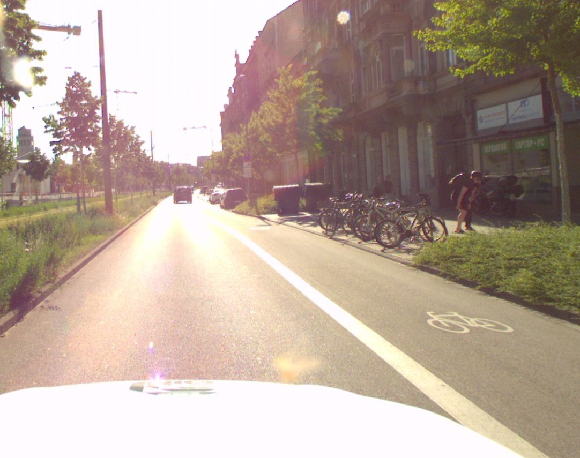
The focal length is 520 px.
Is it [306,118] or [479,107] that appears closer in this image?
[479,107]

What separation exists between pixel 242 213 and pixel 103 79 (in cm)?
1189

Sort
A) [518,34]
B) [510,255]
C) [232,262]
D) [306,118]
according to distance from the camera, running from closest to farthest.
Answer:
[510,255], [518,34], [232,262], [306,118]

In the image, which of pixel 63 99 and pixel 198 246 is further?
pixel 63 99

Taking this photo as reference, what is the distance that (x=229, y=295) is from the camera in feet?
24.5

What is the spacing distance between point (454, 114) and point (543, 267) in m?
16.5

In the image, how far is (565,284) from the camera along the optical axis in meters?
7.21

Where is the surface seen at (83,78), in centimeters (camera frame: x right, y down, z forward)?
(-762, -546, 1767)

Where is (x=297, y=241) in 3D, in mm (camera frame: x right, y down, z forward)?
(38, 328, 14405)

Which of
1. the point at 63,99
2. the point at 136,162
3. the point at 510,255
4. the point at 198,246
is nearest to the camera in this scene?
the point at 510,255

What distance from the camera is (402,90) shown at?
2368 centimetres

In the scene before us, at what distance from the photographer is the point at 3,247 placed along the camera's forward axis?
26.1 feet

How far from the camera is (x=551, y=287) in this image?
7.03 metres

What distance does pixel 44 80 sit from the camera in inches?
318

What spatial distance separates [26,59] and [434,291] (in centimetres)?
756

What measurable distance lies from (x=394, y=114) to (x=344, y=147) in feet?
33.1

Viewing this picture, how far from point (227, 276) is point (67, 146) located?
11.3 metres

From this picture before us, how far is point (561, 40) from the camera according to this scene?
9.21 meters

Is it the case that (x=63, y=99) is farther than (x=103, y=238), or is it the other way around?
(x=63, y=99)

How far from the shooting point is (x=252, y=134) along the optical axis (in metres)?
37.4

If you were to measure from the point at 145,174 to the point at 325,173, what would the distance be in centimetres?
2376

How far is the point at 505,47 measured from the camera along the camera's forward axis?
1001 cm

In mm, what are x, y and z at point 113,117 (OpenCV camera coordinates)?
(-9823, -6087, 27114)
